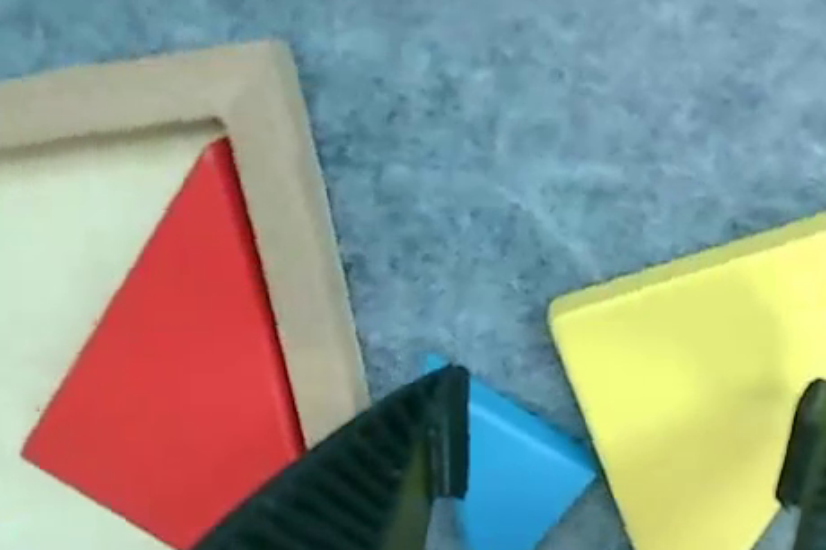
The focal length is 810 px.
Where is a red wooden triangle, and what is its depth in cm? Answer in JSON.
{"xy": [169, 419], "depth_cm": 13.4}
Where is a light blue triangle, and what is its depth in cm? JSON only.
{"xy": [528, 471], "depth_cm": 13.4}
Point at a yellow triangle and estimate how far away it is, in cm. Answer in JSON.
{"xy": [692, 354], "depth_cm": 12.7}
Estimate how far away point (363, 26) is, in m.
0.12
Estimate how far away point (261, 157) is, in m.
0.12
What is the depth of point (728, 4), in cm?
11.9
